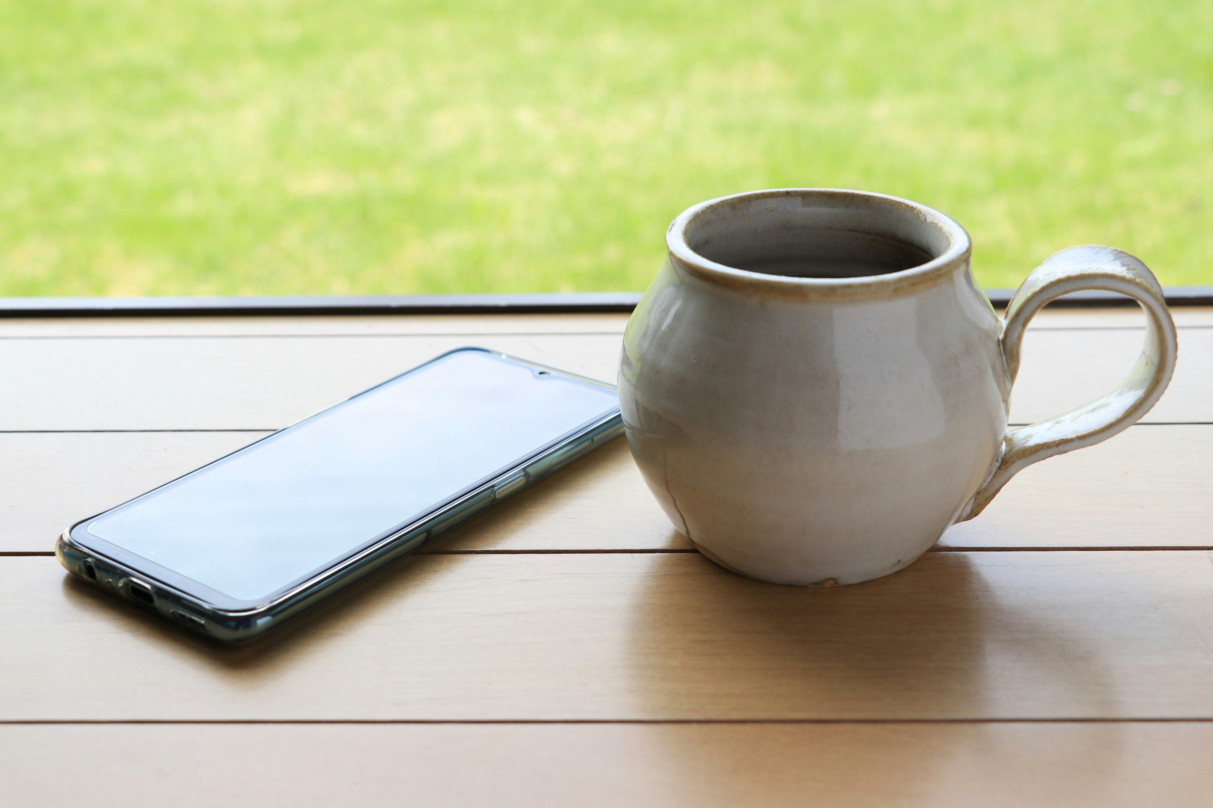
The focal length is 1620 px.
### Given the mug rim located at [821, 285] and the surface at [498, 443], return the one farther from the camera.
The surface at [498, 443] lies farther out.

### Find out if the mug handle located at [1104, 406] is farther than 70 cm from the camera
no

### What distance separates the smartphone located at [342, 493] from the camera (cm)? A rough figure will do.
Roughly 49 cm.

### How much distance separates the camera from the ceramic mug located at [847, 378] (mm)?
I'd estimate 421 mm.

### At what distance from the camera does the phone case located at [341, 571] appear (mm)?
Its depth is about 456 mm.

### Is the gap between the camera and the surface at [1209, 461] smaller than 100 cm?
yes

